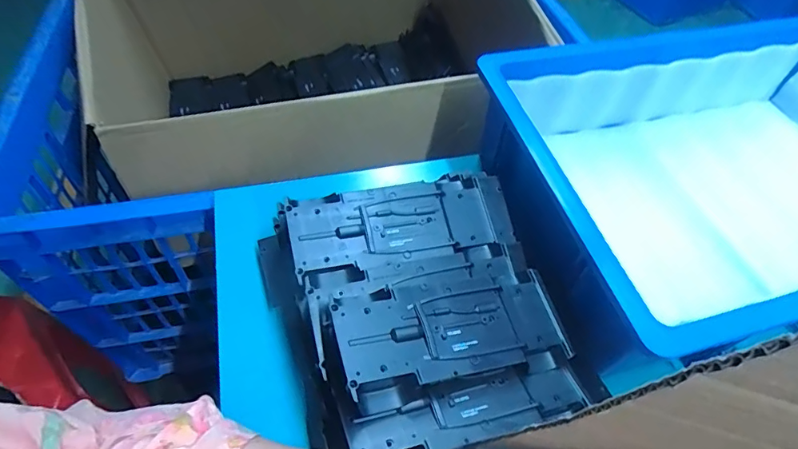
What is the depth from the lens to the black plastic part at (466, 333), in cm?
33.3
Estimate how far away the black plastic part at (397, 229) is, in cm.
38.8
